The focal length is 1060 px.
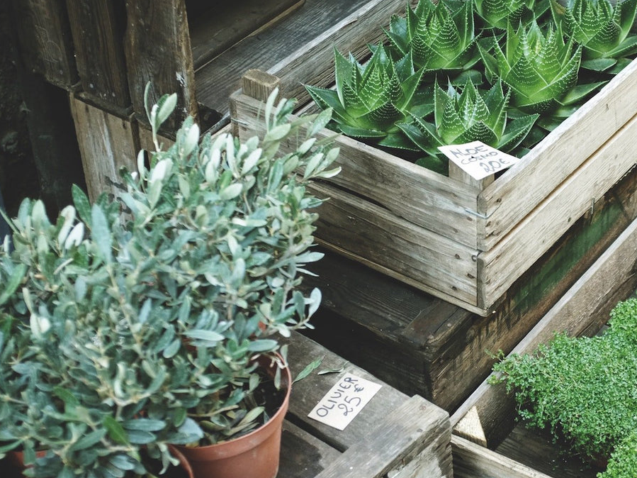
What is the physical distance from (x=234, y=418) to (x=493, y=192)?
87 centimetres

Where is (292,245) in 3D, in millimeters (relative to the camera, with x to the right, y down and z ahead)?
(-56, 15, 2333)

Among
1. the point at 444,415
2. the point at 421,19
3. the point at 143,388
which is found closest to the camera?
the point at 143,388

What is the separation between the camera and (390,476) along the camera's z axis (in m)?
2.51

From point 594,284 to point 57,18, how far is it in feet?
5.99

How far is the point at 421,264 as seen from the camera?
2.89 meters

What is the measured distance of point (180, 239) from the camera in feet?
7.03

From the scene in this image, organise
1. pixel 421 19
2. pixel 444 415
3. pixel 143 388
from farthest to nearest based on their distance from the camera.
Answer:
pixel 421 19, pixel 444 415, pixel 143 388

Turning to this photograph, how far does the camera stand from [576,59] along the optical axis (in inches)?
119

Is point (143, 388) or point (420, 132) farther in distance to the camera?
point (420, 132)

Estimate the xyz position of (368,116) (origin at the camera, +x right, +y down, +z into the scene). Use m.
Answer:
(0.14, -0.34, 2.97)

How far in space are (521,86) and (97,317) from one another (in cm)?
152

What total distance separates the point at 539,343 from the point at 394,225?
63 cm

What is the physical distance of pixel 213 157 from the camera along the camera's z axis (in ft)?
7.63

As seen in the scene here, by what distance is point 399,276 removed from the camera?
298 cm

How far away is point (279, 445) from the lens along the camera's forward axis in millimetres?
2477

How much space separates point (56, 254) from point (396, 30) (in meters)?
1.48

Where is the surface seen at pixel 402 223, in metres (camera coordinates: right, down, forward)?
(0.23, -0.04, 2.86)

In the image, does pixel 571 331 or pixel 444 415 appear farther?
pixel 571 331

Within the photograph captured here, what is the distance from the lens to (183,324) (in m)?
2.12

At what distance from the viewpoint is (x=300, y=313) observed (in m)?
2.32

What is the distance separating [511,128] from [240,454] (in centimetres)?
123

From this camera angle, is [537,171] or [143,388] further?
[537,171]
